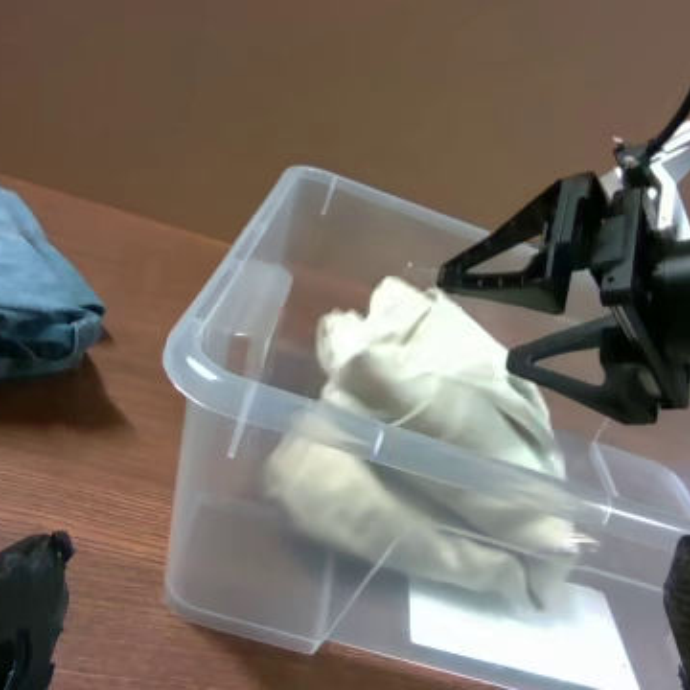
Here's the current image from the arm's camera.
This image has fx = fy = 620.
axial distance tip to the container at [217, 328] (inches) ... 6
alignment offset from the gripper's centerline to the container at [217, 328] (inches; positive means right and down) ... -2, 1
